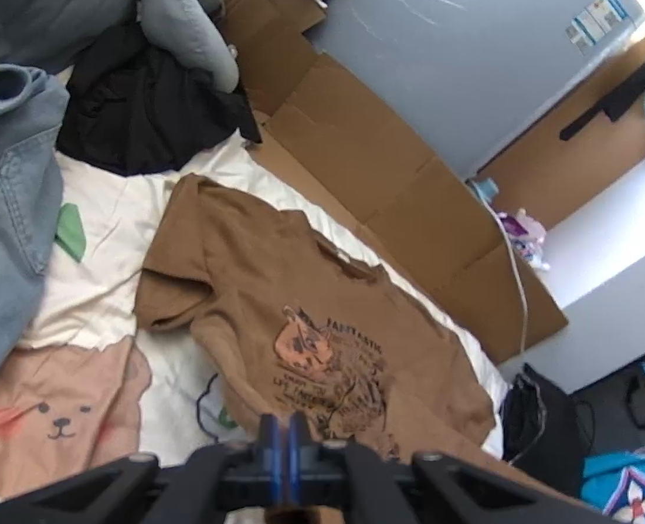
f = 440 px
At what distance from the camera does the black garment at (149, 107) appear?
52 centimetres
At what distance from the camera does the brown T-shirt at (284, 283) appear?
61 centimetres
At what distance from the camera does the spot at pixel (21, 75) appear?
31 centimetres
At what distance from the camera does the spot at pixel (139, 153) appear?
52 centimetres
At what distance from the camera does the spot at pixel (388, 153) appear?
79 centimetres
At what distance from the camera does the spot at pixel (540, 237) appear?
92 centimetres
